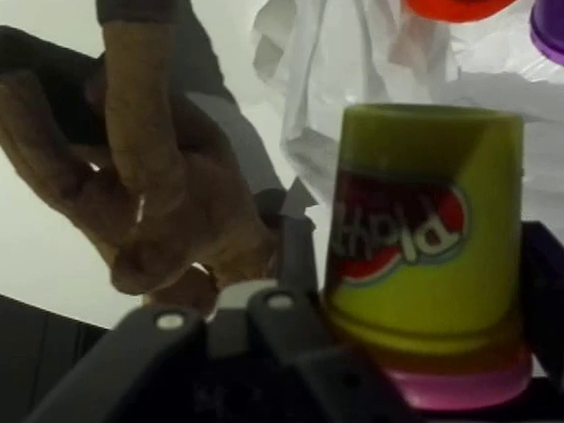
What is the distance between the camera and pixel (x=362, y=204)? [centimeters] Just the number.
14.0

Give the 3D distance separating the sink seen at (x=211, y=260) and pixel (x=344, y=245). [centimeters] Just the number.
not in frame

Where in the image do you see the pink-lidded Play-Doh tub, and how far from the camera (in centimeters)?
(x=427, y=241), 13.4 cm

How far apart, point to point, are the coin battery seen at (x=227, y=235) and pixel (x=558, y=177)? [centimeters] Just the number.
no coin battery in view

